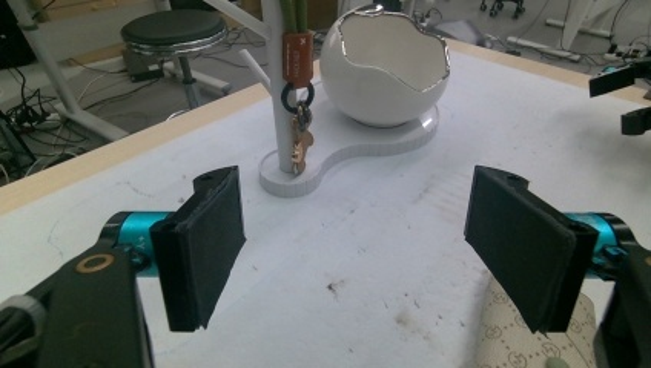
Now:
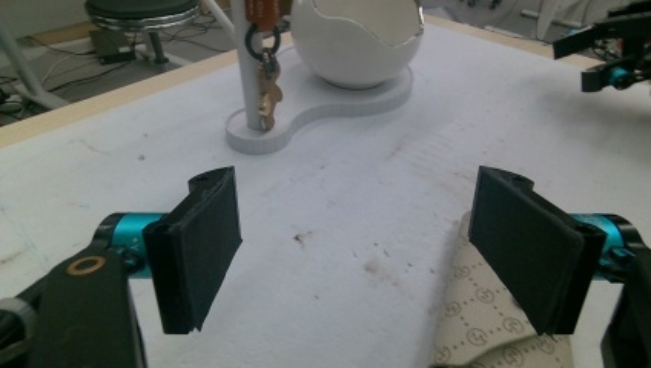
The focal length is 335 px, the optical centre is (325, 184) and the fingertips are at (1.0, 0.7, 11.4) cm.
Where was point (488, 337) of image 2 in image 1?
out of view
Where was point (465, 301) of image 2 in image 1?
[498, 365]
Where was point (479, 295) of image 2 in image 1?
[512, 359]
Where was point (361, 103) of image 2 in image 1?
[389, 143]
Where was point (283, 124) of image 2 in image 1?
[314, 168]
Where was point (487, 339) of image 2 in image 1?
out of view
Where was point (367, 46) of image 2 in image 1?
[395, 91]
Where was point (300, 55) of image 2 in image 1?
[327, 93]
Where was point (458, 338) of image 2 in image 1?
out of view
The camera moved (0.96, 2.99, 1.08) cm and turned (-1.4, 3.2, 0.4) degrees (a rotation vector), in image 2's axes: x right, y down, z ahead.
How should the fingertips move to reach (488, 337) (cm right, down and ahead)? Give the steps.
Same point in image 1: out of view, so can't triangulate
Depth ≈ 15.0 cm
Right of the camera ≈ 7.4 cm
Down from the camera ≈ 7.0 cm
From the fingertips = (right, down, depth) - fingertips = (7.4, 7.0, 15.0) - (1.0, 0.7, 11.4) = (6.4, 6.3, 3.6) cm
Is that point where the fingertips would close? no
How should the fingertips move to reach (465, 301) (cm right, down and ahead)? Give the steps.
Same point in image 1: (498, 365)
Lens distortion: small
Without the rotation = (498, 365) rotated by (1.4, -3.2, -0.4) degrees = (474, 349)
Shift in y = 349 - 301 = 48 px
Pixels from centre = 349 - 184 = 165 px
Depth = (focal length · move down - pixels from centre · move ahead) / shift = (335 · 2.99 - 165 · 1.08) / 48 = (1001.65 - 178.2) / 48 = 823.45 / 48 = 17.2 cm
Right of the camera = (x - centre x) · depth / focal length = (465 - 325) · 17.2 / 335 = 7.2 cm
Down from the camera = (y - centre y) · depth / focal length = (301 - 184) · 17.2 / 335 = 6.0 cm
From the fingertips = (right, down, depth) - fingertips = (7.2, 6.0, 17.2) - (1.0, 0.7, 11.4) = (6.2, 5.3, 5.8) cm
Is that point where the fingertips would close? no
